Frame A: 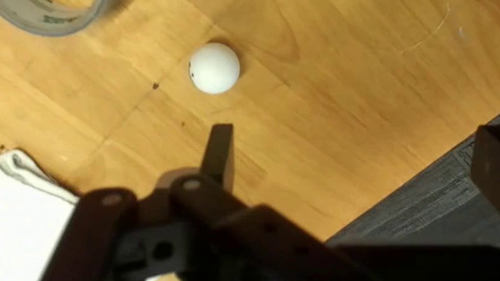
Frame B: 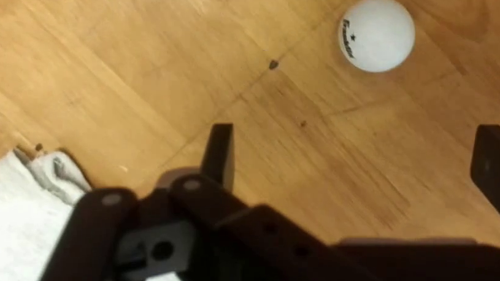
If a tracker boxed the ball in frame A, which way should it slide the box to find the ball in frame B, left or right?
Right.
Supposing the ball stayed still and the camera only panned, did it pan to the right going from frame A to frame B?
No.
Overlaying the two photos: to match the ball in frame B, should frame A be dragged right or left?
Right.
